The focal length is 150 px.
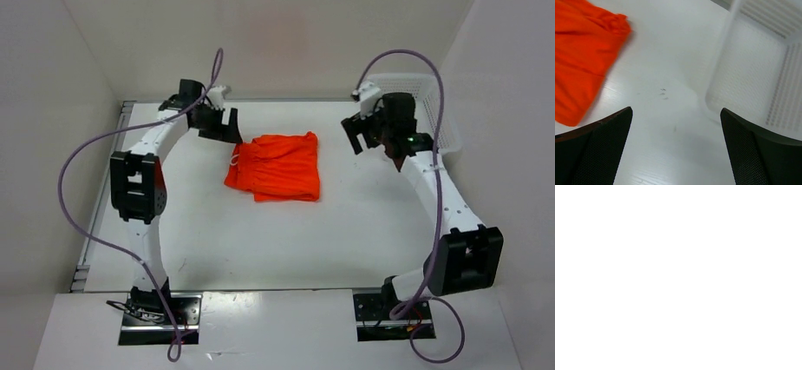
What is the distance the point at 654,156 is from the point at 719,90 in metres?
0.232

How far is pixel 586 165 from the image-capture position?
80 mm

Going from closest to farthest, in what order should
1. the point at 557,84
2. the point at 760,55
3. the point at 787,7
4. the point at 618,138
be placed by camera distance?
1. the point at 618,138
2. the point at 557,84
3. the point at 787,7
4. the point at 760,55

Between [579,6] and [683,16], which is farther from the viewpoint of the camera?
[683,16]

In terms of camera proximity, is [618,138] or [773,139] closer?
[773,139]

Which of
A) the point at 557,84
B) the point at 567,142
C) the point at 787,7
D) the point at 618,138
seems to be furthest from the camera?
the point at 787,7

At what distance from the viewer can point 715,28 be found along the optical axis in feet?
1.369

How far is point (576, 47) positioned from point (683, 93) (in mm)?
252

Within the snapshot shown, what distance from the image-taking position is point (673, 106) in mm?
371

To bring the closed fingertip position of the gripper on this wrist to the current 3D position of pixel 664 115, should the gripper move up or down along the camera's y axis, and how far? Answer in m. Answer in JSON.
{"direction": "down", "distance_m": 0.040}

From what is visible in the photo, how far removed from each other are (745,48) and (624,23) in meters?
0.326

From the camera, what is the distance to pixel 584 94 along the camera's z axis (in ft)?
1.027

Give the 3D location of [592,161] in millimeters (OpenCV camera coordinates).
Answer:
(-51, 40, 85)

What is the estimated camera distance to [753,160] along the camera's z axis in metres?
0.081

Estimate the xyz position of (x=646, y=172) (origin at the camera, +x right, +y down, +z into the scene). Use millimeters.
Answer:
(-82, 185, 344)

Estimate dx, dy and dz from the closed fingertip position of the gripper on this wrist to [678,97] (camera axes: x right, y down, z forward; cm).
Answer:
(-0.3, -0.3, 22.7)

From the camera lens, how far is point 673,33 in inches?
15.26

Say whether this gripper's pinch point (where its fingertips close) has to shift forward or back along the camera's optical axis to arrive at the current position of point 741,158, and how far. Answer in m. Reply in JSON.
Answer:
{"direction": "back", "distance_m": 0.051}

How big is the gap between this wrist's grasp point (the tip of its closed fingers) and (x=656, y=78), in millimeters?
232

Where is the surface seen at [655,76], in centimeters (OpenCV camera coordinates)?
(-6.4, -3.6, 36.8)

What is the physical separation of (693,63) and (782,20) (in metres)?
0.261

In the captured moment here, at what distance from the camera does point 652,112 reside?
0.358m

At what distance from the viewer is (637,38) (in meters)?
0.365

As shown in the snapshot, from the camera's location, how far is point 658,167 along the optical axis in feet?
1.151

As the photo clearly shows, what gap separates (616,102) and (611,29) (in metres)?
0.162

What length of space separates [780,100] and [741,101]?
0.367 feet
